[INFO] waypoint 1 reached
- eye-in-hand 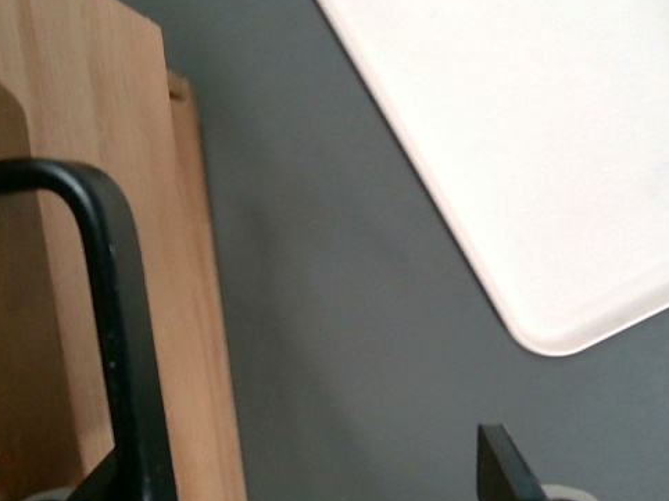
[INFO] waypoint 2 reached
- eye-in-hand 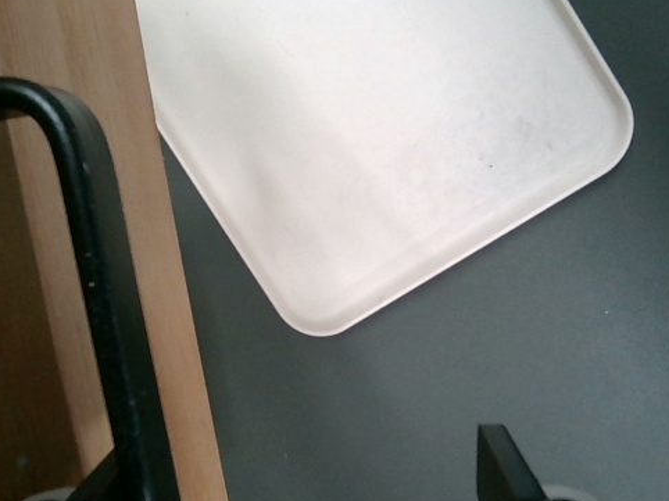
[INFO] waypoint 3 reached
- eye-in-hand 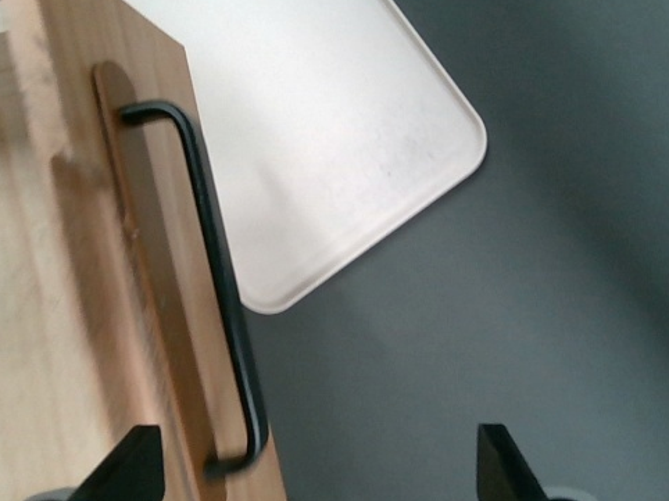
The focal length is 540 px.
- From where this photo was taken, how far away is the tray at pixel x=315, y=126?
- 484 millimetres
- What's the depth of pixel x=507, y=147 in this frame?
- 461 millimetres
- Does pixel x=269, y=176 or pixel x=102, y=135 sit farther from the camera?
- Pixel x=269, y=176
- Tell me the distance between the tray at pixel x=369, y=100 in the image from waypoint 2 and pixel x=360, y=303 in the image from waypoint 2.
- 141 millimetres
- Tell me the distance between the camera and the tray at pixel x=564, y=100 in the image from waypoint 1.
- 349 millimetres
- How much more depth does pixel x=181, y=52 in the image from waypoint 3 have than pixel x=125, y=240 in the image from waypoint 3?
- 124 millimetres
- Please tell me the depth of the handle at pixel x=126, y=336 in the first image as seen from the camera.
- 113 millimetres
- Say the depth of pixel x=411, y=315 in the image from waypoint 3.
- 489 millimetres
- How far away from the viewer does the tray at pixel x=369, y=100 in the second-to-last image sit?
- 362 millimetres
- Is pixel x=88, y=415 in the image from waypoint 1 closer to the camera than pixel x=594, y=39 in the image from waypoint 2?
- Yes
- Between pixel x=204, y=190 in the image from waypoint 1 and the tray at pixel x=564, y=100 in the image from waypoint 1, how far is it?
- 258 millimetres
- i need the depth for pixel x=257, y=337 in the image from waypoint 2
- 403 millimetres
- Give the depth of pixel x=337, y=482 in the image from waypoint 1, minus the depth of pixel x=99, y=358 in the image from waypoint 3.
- 242 millimetres
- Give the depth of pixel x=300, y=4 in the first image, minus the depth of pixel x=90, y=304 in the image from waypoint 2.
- 259 millimetres
